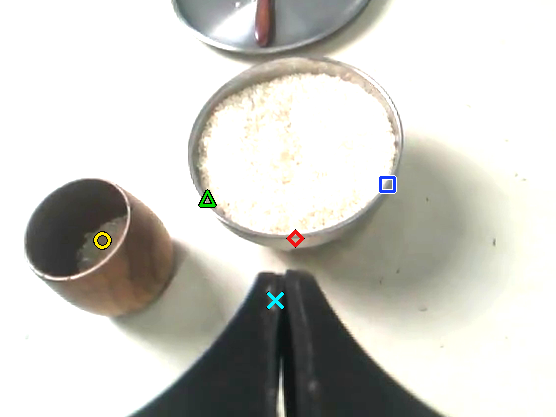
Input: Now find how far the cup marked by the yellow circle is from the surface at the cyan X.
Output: ~263 mm
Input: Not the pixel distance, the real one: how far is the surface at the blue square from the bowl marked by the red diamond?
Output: They're about 62 mm apart.
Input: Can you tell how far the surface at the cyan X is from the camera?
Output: Approximately 100 mm.
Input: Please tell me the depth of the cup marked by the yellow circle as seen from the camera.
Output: The cup marked by the yellow circle sits about 335 mm away.
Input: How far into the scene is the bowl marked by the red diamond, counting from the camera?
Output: Estimated at 274 mm.
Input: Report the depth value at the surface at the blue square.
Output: That's 279 mm.
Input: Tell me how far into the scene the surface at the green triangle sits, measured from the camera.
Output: 304 mm from the camera.
